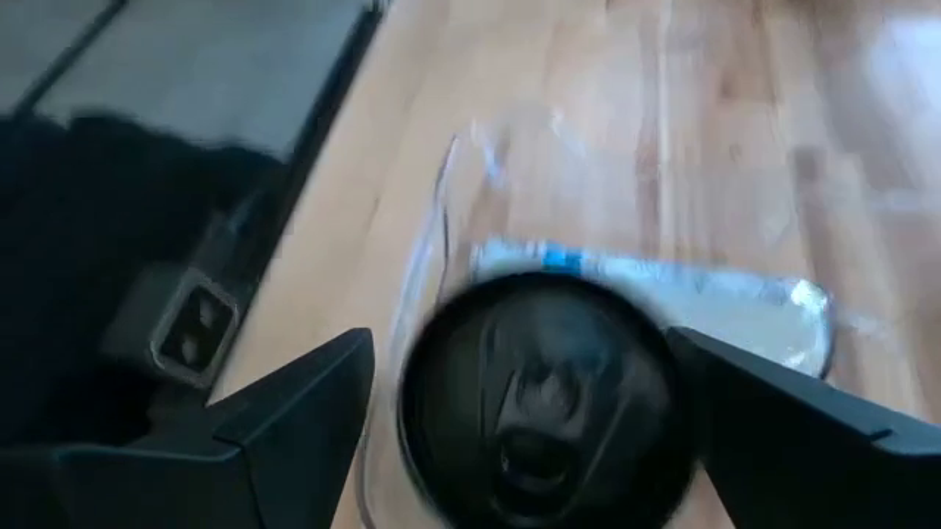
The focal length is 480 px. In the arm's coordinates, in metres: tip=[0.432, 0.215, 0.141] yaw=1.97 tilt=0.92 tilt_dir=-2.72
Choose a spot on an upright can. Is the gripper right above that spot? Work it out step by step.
Upright can: at (543, 396)
Where the gripper would land: (526, 345)
Error right in the picture ≈ 0.001 m
Error up in the picture ≈ -0.015 m
Picture right, in the arm's axes = (cos(yaw), sin(yaw)) = (cos(1.97), sin(1.97)) = (-0.389, 0.921)
Picture up, in the arm's axes = (-sin(yaw), cos(yaw)) = (-0.921, -0.389)
Move = error right × picture right + error up × picture up = 0.001 × (-0.389, 0.921) + (-0.015) × (-0.921, -0.389) = (0.013, 0.007) m
Goal = tip + move = (0.432, 0.215) + (0.013, 0.007) = (0.445, 0.222) m
Distance to move = √(0.013² + 0.007²) = 0.015 m
Lined up (within 0.02 m)? 0.015 < 0.02, so yes
